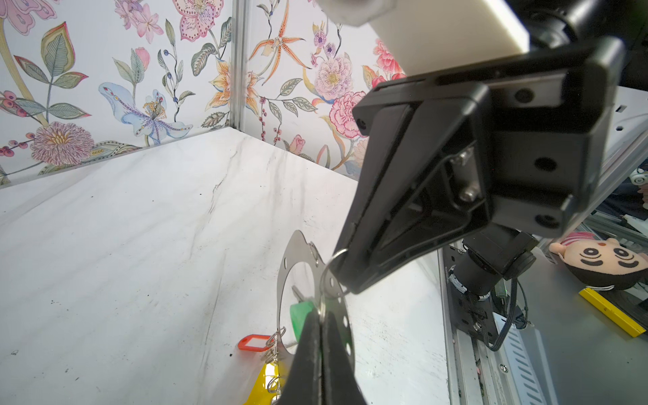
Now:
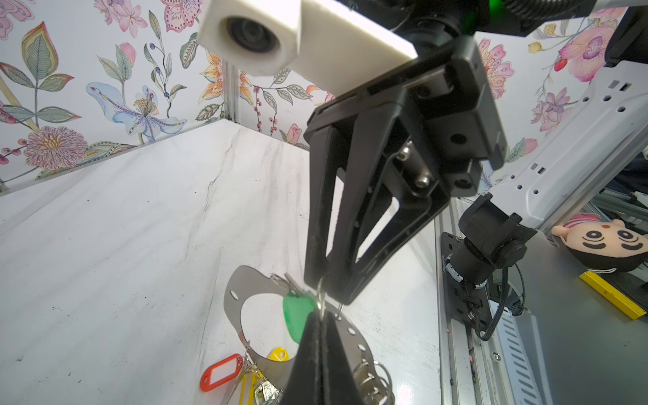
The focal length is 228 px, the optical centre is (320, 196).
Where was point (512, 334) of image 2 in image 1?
[517, 347]
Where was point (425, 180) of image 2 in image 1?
moved
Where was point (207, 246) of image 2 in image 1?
[212, 247]
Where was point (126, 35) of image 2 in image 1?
[142, 40]
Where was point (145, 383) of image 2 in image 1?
[146, 383]
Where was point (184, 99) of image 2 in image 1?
[192, 105]
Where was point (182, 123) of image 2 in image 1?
[188, 128]
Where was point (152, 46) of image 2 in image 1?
[166, 52]
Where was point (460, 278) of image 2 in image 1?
[464, 289]
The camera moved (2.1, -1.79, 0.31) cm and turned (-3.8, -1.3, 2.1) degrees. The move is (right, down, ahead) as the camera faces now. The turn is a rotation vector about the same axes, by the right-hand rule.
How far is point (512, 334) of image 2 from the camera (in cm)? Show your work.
Same point in image 1: (517, 347)
Lens distortion: small, but non-square pixels can throw off triangulation
Depth by eye ≈ 35.4 cm
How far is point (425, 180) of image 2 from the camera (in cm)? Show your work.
Same point in image 1: it moved, so can't triangulate
Depth by eye ≈ 11.7 cm
